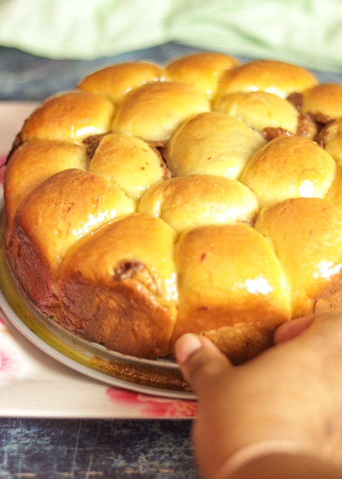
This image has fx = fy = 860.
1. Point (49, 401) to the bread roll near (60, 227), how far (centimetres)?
As the crow flies, point (49, 401) to the bread roll near (60, 227) is 7.4cm.
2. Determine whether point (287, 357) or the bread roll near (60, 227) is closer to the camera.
Comparing point (287, 357) and the bread roll near (60, 227), the smaller distance from the camera belongs to point (287, 357).
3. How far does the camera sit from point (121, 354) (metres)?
Looking through the camera, point (121, 354) is about 0.372m away.
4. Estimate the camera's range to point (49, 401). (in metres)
The estimated depth of point (49, 401) from the camera is 0.362m.
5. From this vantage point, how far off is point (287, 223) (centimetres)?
Point (287, 223) appears at a camera distance of 36.1cm.
